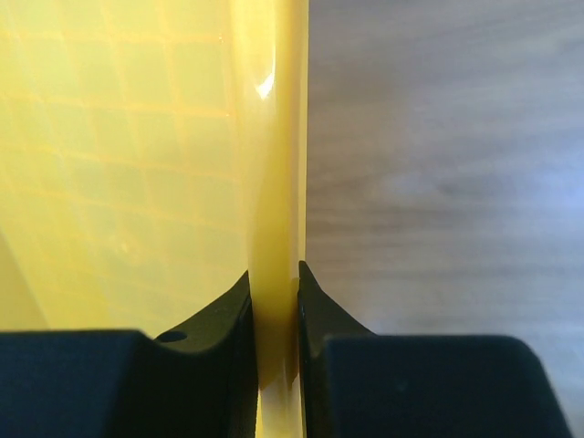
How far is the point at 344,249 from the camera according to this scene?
9.31 inches

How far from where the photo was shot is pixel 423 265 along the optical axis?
0.221 meters

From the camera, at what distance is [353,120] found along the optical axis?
0.744 feet

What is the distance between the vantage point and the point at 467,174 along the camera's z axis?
0.207m

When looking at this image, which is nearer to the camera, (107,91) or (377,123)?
(107,91)

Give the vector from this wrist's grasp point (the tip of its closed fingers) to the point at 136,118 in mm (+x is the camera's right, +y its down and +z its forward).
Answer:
(-72, -68, 24)

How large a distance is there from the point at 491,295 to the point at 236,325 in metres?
0.182

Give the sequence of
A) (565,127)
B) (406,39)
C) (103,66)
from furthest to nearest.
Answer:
(406,39), (565,127), (103,66)

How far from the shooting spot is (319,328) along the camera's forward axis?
80 mm

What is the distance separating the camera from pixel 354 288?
0.776 ft

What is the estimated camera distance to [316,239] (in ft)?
0.796

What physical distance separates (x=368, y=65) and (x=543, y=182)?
121mm

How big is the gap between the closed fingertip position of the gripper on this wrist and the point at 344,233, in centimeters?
9.5

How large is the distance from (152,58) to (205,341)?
13.8cm

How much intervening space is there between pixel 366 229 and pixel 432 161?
57mm

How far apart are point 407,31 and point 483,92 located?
58mm

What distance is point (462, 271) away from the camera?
0.213 metres

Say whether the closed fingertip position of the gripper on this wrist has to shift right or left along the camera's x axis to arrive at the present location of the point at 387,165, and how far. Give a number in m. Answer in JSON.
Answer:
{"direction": "right", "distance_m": 0.063}

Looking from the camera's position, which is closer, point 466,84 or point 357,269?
point 466,84

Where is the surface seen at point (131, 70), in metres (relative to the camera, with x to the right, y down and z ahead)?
(-0.075, -0.070, 0.162)

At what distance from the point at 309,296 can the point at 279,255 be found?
0.018 m

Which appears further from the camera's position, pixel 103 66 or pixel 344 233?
pixel 344 233

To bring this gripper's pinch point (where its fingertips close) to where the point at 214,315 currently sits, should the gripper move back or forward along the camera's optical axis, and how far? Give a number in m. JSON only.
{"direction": "back", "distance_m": 0.060}

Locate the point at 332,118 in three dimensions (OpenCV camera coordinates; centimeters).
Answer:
(2.4, -6.9, 23.1)

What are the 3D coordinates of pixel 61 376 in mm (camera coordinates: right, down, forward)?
(-21, 14, 31)

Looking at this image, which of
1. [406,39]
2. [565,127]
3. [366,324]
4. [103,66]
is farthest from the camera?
[366,324]

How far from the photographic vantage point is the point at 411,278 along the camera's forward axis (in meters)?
0.224
